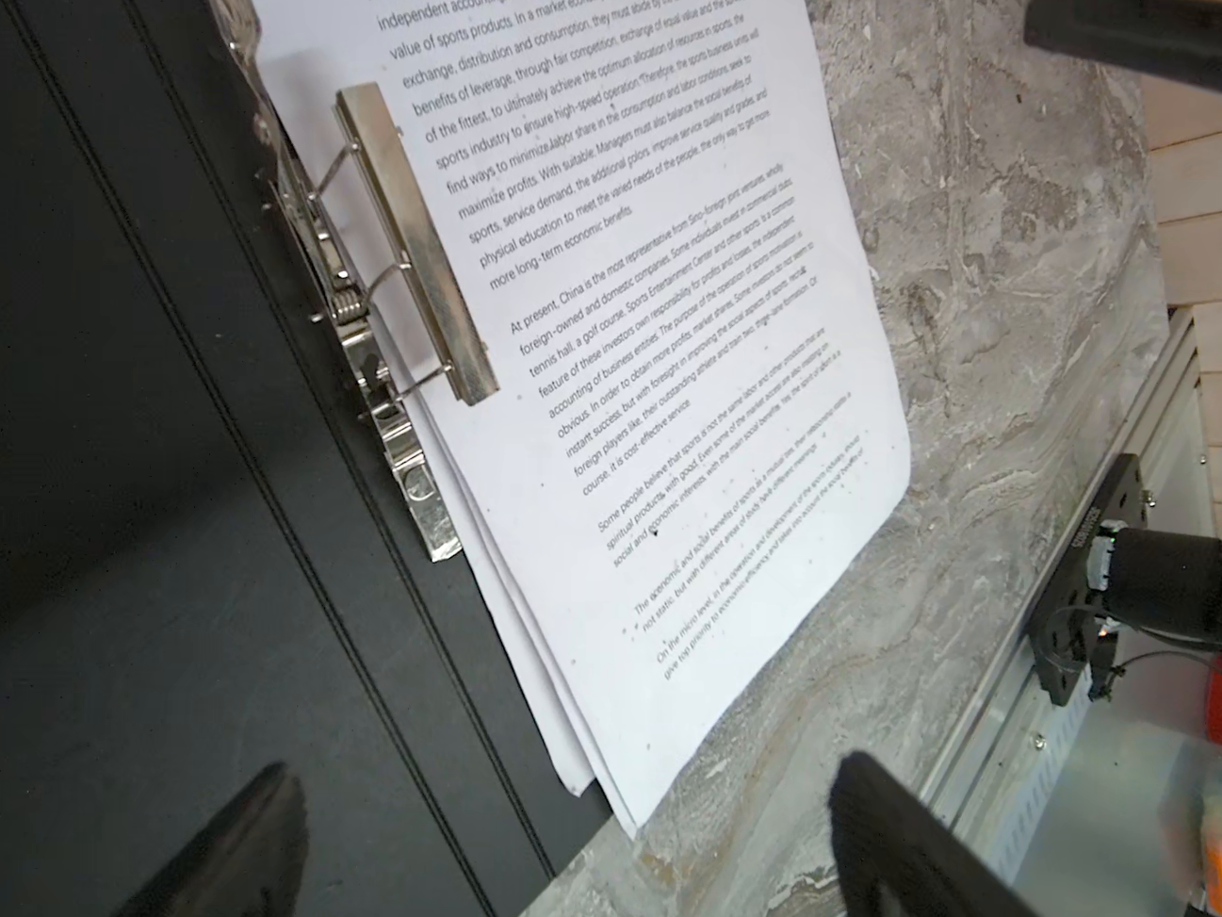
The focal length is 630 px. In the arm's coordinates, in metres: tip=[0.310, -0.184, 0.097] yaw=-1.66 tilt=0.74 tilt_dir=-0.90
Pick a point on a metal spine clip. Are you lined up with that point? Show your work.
Metal spine clip: at (374, 144)
Spot straight below the gripper: (380, 647)
Gap right in the picture ≈ -0.010 m
Gap up in the picture ≈ 0.111 m
Picture right, in the arm's axes = (cos(yaw), sin(yaw)) = (cos(-1.66), sin(-1.66)) = (-0.089, -0.996)
Picture up, in the arm's axes = (-sin(yaw), cos(yaw)) = (0.996, -0.089)
Move = gap right × picture right + gap up × picture up = -0.010 × (-0.089, -0.996) + 0.111 × (0.996, -0.089) = (0.111, 0.000) m
New position = tip + move = (0.310, -0.184) + (0.111, 0.000) = (0.421, -0.184) m
Length of the move = √(0.111² + 0.000²) = 0.111 m
Lined up (within 0.02 m)? 0.111 ≥ 0.02, so no
